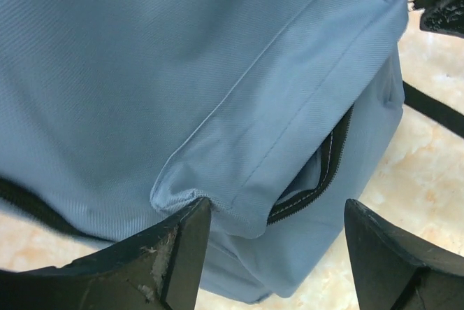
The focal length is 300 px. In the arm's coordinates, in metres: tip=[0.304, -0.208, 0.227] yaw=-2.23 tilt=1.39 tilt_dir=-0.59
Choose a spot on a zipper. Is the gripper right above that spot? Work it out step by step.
Zipper: pixel (288, 208)
Spot straight below the gripper: (339, 276)
Error right in the image ≈ -0.006 m
Error up in the image ≈ 0.017 m
Image right, in the arm's axes = (cos(yaw), sin(yaw)) = (cos(-2.23), sin(-2.23)) = (-0.612, -0.790)
Image up, in the arm's axes = (-sin(yaw), cos(yaw)) = (0.790, -0.612)
Move = error right × image right + error up × image up = -0.006 × (-0.612, -0.790) + 0.017 × (0.790, -0.612) = (0.017, -0.006) m
New position = tip + move = (0.304, -0.208) + (0.017, -0.006) = (0.321, -0.214) m
Distance to move = √(0.017² + (-0.006)²) = 0.018 m
Lined up (within 0.02 m)? 0.018 < 0.02, so yes
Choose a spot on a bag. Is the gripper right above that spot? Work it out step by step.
Bag: pixel (158, 103)
Spot straight below the gripper: (339, 276)
Error right in the image ≈ -0.051 m
Error up in the image ≈ 0.049 m
Image right, in the arm's axes = (cos(yaw), sin(yaw)) = (cos(-2.23), sin(-2.23)) = (-0.612, -0.790)
Image up, in the arm's axes = (-sin(yaw), cos(yaw)) = (0.790, -0.612)
Move = error right × image right + error up × image up = -0.051 × (-0.612, -0.790) + 0.049 × (0.790, -0.612) = (0.070, 0.010) m
New position = tip + move = (0.304, -0.208) + (0.070, 0.010) = (0.374, -0.198) m
Distance to move = √(0.070² + 0.010²) = 0.071 m
Lined up (within 0.02 m)? 0.071 ≥ 0.02, so no
